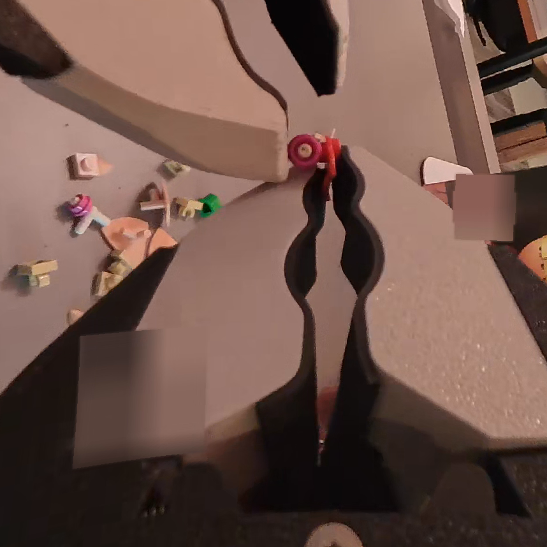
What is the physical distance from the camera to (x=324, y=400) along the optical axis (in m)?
0.282

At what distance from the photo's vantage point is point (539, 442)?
63 millimetres

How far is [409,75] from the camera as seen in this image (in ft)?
1.539

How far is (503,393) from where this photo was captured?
0.069 metres

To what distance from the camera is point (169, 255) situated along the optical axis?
0.095 metres

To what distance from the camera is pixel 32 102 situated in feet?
0.595

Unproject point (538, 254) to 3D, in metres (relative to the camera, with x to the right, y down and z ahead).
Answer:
(0.175, -0.014, 0.316)

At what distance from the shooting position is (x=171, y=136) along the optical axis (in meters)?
0.083

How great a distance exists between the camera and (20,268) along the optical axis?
0.555ft

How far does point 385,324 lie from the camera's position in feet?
0.259
